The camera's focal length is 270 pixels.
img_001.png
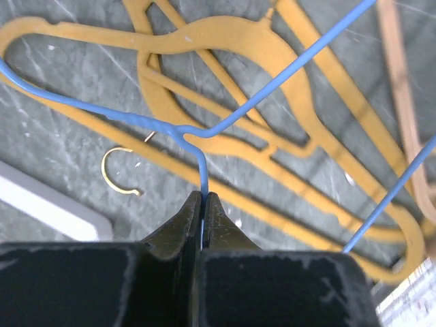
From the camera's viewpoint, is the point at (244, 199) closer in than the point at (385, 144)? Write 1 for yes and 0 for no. 0
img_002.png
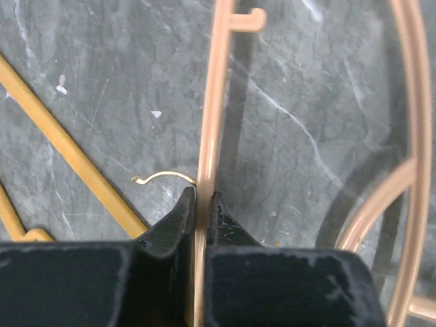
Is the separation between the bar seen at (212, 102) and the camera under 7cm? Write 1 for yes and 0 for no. 0
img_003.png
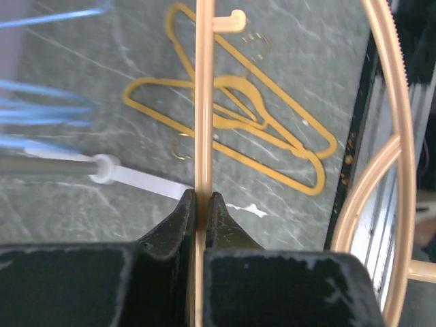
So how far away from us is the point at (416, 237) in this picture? 41.9cm from the camera.
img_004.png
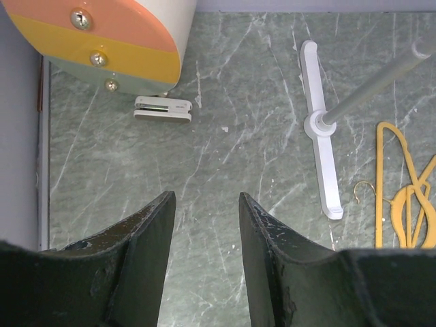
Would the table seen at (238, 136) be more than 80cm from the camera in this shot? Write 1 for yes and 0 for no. 0
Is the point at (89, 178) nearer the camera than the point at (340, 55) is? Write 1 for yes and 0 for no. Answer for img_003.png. 0
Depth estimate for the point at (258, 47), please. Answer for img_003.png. About 48.7cm from the camera.
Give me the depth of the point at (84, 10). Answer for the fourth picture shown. The camera is 30.3cm from the point at (84, 10).
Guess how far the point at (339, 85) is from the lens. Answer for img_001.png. Around 19.0cm.
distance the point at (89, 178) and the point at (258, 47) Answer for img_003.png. Around 41.6cm, point to point.
